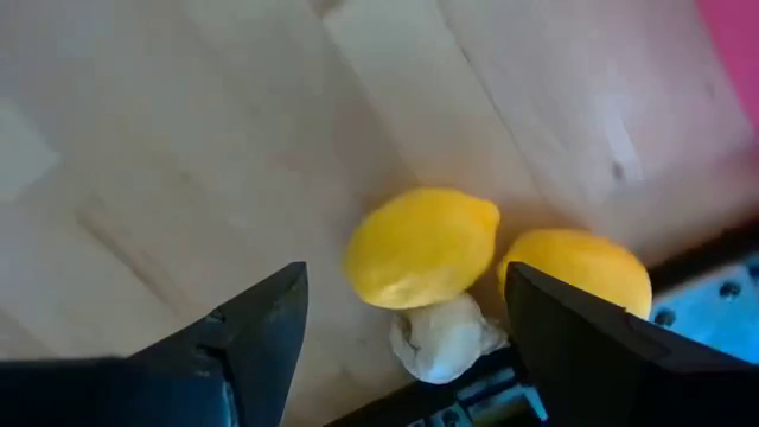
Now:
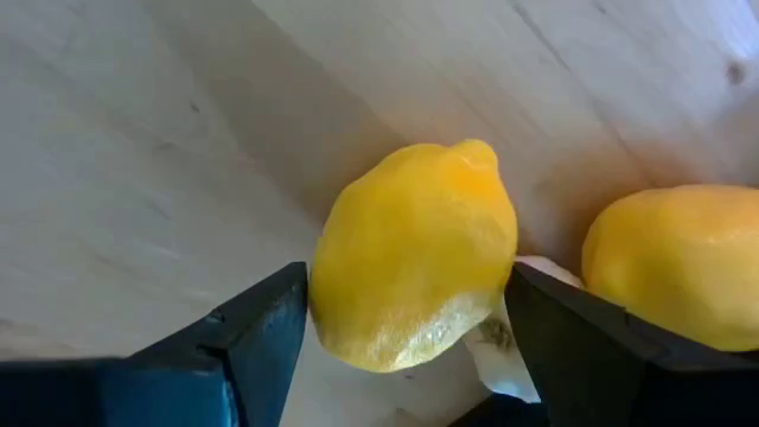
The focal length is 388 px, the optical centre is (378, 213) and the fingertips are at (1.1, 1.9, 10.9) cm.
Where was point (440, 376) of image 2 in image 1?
[381, 349]
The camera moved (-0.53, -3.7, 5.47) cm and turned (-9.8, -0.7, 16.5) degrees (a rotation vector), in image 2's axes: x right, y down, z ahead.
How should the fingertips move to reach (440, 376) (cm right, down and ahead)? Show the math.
In image 1: (381, 349)
Lens distortion: small
With the camera's turn undone = (381, 349) rotated by (9.8, 0.7, -16.5) degrees = (413, 272)
Parallax in y = 272 − 376 = -104 px
Pixels from centre = 272 − 213 = 59 px
Depth = (focal length × move down − pixels from centre × move ahead) / parallax = (388 × (-3.7) − 59 × 5.47) / (-104) = (-1435.6 − 322.73) / (-104) = -1758.33 / (-104) = 16.9 cm
Right of the camera = (x − centre x) × depth / focal length = (440 − 378) × 16.9 / 388 = 2.7 cm
Down from the camera = (y − centre y) × depth / focal length = (376 − 213) × 16.9 / 388 = 7.1 cm
From the fingertips = (right, down, depth) − fingertips = (2.7, 7.1, 16.9) − (1.1, 1.9, 10.9) = (1.6, 5.2, 6.0) cm
Is that point where the fingertips would close? no
